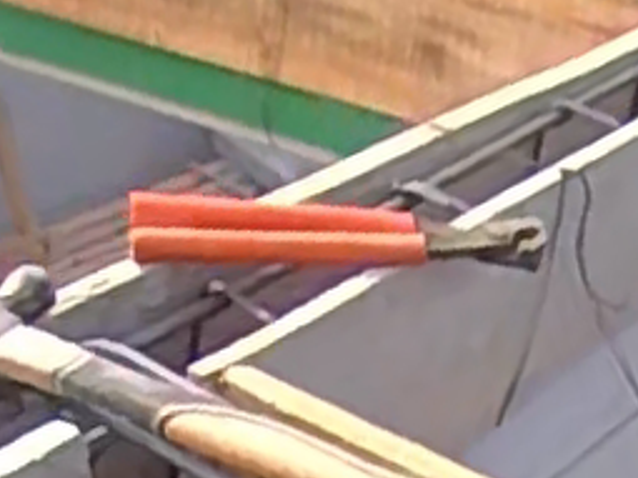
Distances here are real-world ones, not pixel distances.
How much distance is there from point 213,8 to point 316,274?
3.059 ft

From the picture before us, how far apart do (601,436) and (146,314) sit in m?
0.52

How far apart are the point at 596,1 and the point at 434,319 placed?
63.0cm

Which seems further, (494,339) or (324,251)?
(494,339)

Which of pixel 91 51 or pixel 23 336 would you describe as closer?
pixel 23 336

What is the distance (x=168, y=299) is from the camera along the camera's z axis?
0.78 m

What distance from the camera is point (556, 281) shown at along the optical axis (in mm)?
948

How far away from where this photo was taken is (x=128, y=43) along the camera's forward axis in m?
1.71

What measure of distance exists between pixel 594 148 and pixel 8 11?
3.301ft

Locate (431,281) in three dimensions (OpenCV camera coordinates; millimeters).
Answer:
(61, 24, 801)

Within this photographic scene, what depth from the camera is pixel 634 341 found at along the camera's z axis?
117.4 centimetres

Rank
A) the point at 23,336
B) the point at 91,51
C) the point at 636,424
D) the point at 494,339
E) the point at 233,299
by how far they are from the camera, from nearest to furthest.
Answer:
1. the point at 23,336
2. the point at 233,299
3. the point at 494,339
4. the point at 636,424
5. the point at 91,51

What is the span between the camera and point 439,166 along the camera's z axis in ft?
3.19

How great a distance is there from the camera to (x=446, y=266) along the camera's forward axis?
80.0 centimetres

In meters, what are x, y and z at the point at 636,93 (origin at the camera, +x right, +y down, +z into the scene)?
(0.239, -0.109, 1.129)

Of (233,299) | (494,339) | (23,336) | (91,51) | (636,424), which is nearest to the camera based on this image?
(23,336)

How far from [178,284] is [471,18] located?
0.78 m

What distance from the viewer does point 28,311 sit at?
2.254 feet

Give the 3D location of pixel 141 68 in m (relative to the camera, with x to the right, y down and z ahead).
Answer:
(-0.215, -0.206, 1.737)

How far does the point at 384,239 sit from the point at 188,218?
4.20 inches

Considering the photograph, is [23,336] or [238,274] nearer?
[23,336]

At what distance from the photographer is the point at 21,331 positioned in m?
0.65

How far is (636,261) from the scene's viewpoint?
105.9cm
